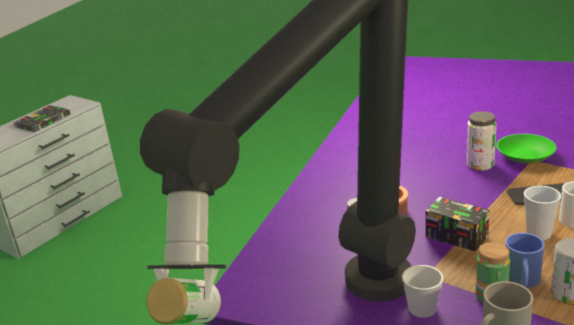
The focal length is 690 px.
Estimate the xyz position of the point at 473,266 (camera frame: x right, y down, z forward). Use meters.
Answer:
(0.395, 0.221, 1.493)

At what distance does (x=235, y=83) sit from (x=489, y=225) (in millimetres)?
817

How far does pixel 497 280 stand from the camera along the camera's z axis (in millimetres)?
1345

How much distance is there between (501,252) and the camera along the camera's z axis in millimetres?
1340

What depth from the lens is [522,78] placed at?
7.788 feet

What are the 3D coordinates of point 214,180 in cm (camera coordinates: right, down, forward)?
(-11.0, 2.7, 105.5)

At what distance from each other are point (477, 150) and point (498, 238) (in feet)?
1.043

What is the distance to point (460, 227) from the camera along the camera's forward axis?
1.535m

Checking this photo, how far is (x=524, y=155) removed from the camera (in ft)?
6.221

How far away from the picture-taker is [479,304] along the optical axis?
4.544ft

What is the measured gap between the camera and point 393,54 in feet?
4.045

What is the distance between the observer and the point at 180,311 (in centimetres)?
96.4

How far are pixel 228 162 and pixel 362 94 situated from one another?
33.8cm

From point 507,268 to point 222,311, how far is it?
0.570m

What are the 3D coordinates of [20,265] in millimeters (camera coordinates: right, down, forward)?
(-1066, 413, 2731)

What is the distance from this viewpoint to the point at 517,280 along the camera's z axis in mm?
1414

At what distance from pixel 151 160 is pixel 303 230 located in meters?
0.679

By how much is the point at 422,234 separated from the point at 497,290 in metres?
0.352
